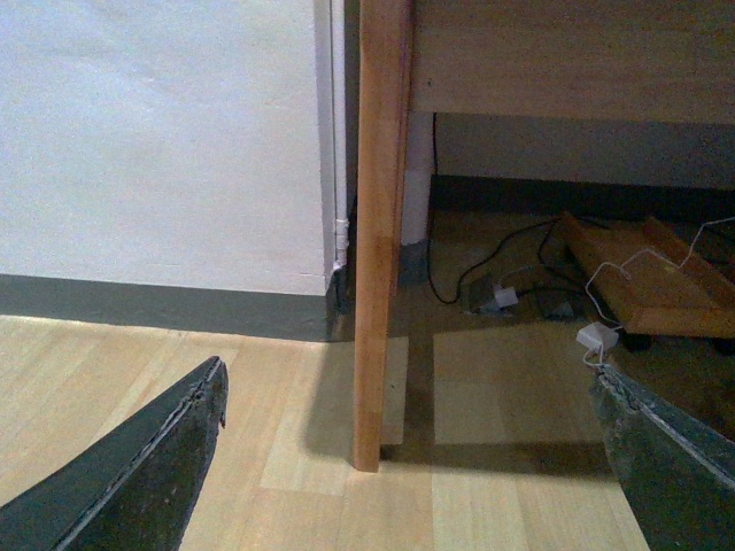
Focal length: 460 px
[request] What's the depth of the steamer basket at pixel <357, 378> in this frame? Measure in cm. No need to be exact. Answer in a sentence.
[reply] I can't see the steamer basket here.
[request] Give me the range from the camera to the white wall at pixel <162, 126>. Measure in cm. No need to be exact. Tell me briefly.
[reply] About 71 cm from the camera.
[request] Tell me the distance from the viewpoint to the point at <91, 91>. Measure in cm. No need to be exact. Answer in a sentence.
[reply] I'd say 69 cm.
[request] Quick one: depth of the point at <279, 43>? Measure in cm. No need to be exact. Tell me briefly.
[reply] Roughly 64 cm from the viewpoint.
